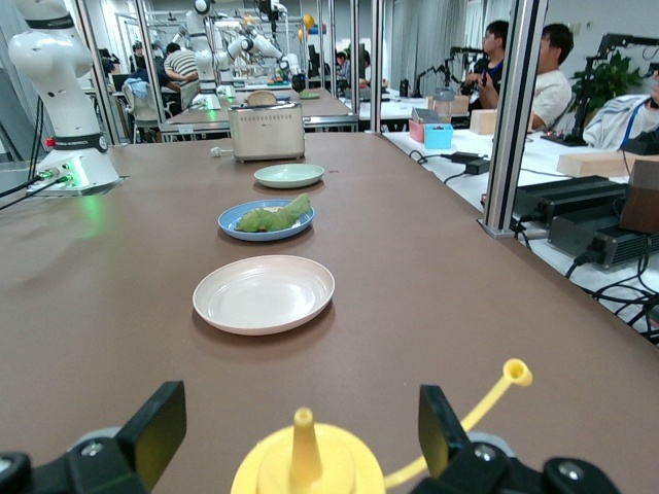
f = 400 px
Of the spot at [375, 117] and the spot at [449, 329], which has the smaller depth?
Comparing how far the spot at [375, 117] and the spot at [449, 329] are from the camera, the nearer is the spot at [449, 329].
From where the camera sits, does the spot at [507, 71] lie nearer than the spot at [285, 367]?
No
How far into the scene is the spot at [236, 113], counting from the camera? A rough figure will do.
Measured from the camera, the spot at [236, 113] is 1286 millimetres away.
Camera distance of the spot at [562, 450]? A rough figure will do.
From the lens, the spot at [562, 450] is about 345 millimetres away.
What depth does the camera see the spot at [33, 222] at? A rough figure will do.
From the viewpoint of this photo, the spot at [33, 222] is 893 millimetres away.
